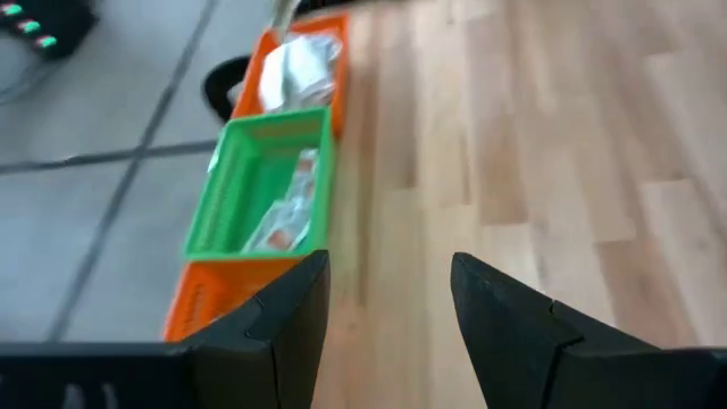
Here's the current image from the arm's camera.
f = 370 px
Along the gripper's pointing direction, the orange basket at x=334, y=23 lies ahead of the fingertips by 37.3 centimetres.
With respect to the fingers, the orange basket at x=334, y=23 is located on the left.
